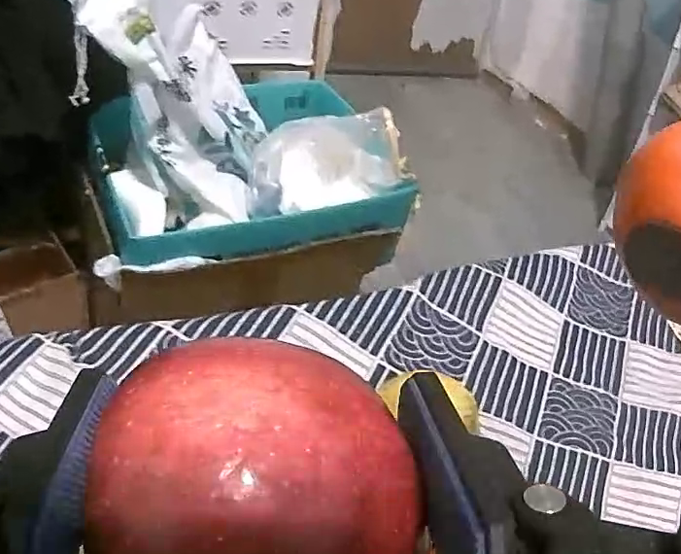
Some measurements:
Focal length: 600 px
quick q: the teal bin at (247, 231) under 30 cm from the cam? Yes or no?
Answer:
no
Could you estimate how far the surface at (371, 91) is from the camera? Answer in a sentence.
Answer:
Its depth is about 177.0 cm.
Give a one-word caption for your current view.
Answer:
Apple
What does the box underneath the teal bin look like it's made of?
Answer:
It seems to be made of brown cardboard.
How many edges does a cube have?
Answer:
Twelve edges
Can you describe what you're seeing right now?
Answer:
A red apple is held between my gripper's dark jaws above a navy-and-white patterned cloth, with a yellow object behind it, an orange object to the right, and a teal bin holding plastic bags in the background.
